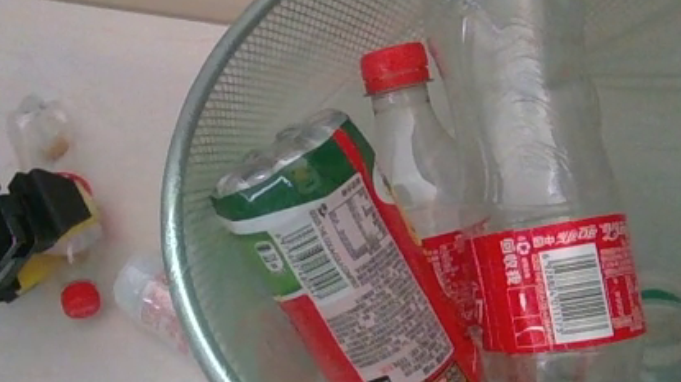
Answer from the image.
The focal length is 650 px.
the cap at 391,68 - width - 18 mm
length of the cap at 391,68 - 30 mm
